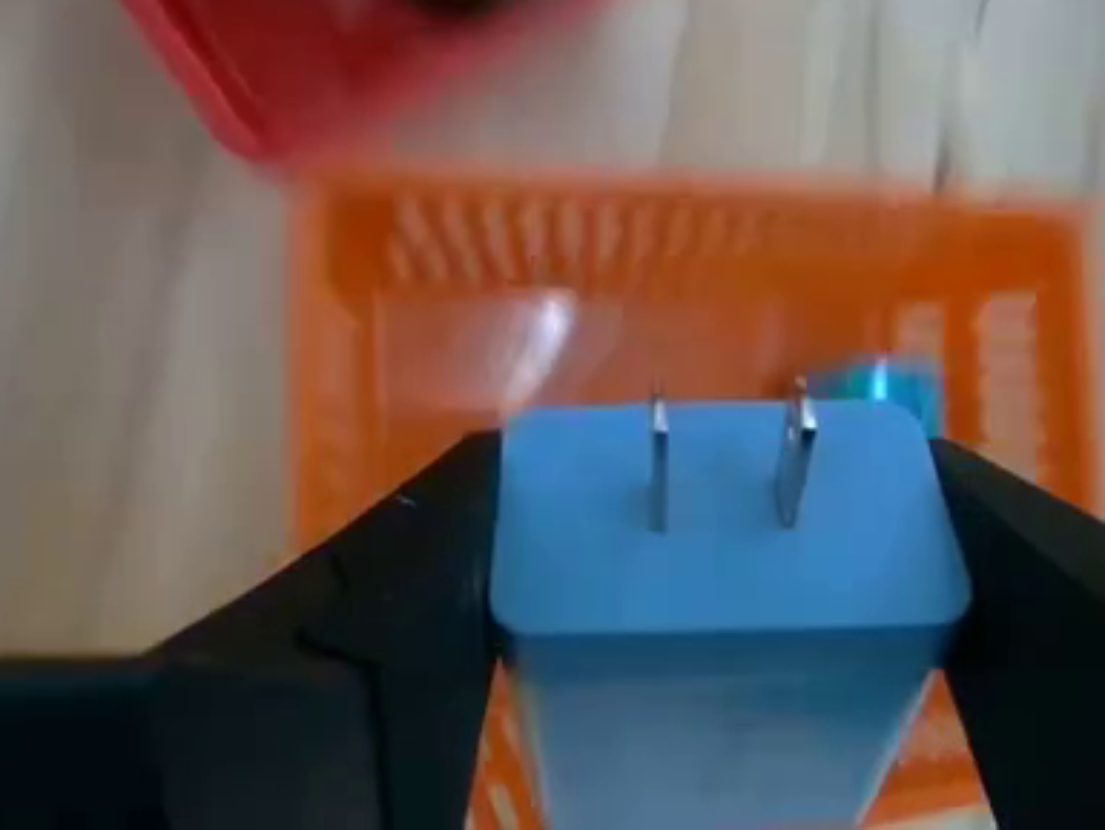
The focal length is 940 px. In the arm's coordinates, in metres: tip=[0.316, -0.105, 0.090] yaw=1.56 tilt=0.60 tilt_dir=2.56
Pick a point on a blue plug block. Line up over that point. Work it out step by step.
Blue plug block: pixel (727, 641)
Where the gripper would land: (713, 474)
Gap right in the picture ≈ -0.010 m
Gap up in the picture ≈ -0.014 m
Picture right, in the arm's axes = (cos(yaw), sin(yaw)) = (cos(1.56), sin(1.56)) = (0.011, 1.000)
Picture up, in the arm's axes = (-sin(yaw), cos(yaw)) = (-1.000, 0.011)
Move = gap right × picture right + gap up × picture up = -0.010 × (0.011, 1.000) + (-0.014) × (-1.000, 0.011) = (0.014, -0.010) m
New position = tip + move = (0.316, -0.105) + (0.014, -0.010) = (0.330, -0.115) m
Length of the move = √(0.014² + (-0.010)²) = 0.017 m
Lined up to begin with (within 0.02 m)? 0.017 < 0.02, so yes
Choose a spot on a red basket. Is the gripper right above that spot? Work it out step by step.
Red basket: pixel (299, 44)
Where the gripper would land: (713, 474)
Gap right in the picture ≈ -0.048 m
Gap up in the picture ≈ 0.085 m
Picture right, in the arm's axes = (cos(yaw), sin(yaw)) = (cos(1.56), sin(1.56)) = (0.011, 1.000)
Picture up, in the arm's axes = (-sin(yaw), cos(yaw)) = (-1.000, 0.011)
Move = gap right × picture right + gap up × picture up = -0.048 × (0.011, 1.000) + 0.085 × (-1.000, 0.011) = (-0.086, -0.047) m
New position = tip + move = (0.316, -0.105) + (-0.086, -0.047) = (0.230, -0.152) m
Length of the move = √((-0.086)² + (-0.047)²) = 0.098 m
Lined up (within 0.02 m)? 0.098 ≥ 0.02, so no
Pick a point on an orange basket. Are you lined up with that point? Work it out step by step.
Orange basket: pixel (497, 294)
Where the gripper would land: (713, 474)
Gap right in the picture ≈ -0.004 m
Gap up in the picture ≈ 0.035 m
Picture right, in the arm's axes = (cos(yaw), sin(yaw)) = (cos(1.56), sin(1.56)) = (0.011, 1.000)
Picture up, in the arm's axes = (-sin(yaw), cos(yaw)) = (-1.000, 0.011)
Move = gap right × picture right + gap up × picture up = -0.004 × (0.011, 1.000) + 0.035 × (-1.000, 0.011) = (-0.035, -0.004) m
New position = tip + move = (0.316, -0.105) + (-0.035, -0.004) = (0.281, -0.109) m
Length of the move = √((-0.035)² + (-0.004)²) = 0.035 m
Lined up (within 0.02 m)? 0.035 ≥ 0.02, so no
